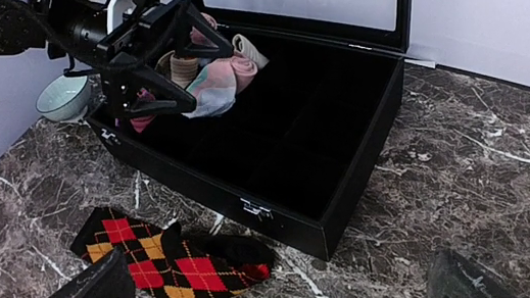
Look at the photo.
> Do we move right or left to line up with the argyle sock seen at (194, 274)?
Left.
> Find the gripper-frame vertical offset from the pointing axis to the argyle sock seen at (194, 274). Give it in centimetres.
Down: 19.1 centimetres.
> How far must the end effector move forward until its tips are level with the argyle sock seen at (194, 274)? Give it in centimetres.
13.4 centimetres.
